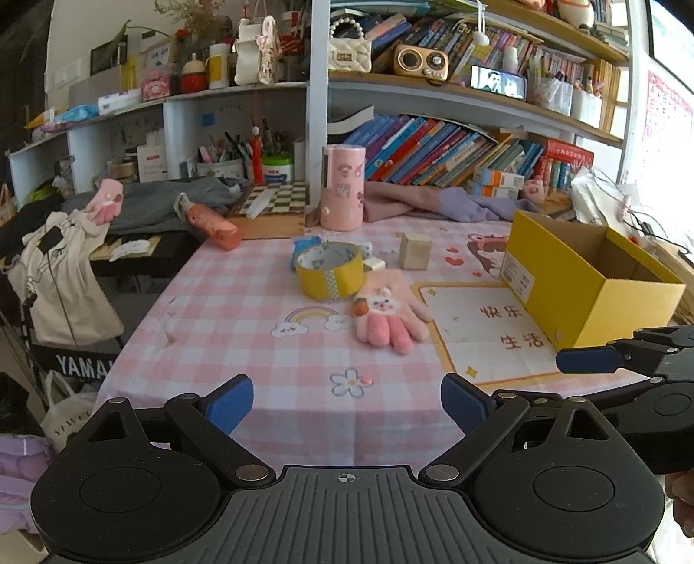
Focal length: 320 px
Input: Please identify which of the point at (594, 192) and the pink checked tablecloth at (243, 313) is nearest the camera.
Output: the pink checked tablecloth at (243, 313)
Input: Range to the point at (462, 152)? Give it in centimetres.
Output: 78 cm
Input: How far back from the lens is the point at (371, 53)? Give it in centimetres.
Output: 62 cm
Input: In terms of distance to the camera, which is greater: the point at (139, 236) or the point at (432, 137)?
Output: the point at (432, 137)
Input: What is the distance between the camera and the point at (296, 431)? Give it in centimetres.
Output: 28 cm
